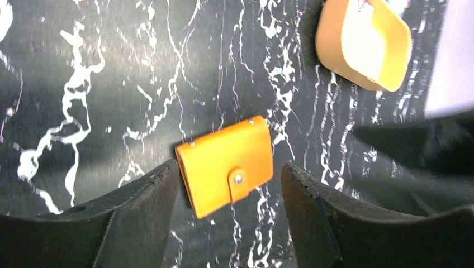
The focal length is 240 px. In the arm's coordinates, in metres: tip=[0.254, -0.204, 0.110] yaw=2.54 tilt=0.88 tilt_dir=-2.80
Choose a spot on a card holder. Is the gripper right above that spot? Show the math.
Card holder: at (226, 159)
Going straight down, the gripper lands at: (169, 138)
Gap right in the picture ≈ 0.050 m
Gap up in the picture ≈ -0.024 m
Picture right, in the arm's axes = (cos(yaw), sin(yaw)) = (cos(2.54), sin(2.54)) = (-0.824, 0.566)
Picture up, in the arm's axes = (-sin(yaw), cos(yaw)) = (-0.566, -0.824)
Move = gap right × picture right + gap up × picture up = 0.050 × (-0.824, 0.566) + (-0.024) × (-0.566, -0.824) = (-0.028, 0.048) m
Goal = tip + move = (0.254, -0.204) + (-0.028, 0.048) = (0.226, -0.156) m
Length of the move = √((-0.028)² + 0.048²) = 0.056 m
Lined up (within 0.02 m)? 0.056 ≥ 0.02, so no
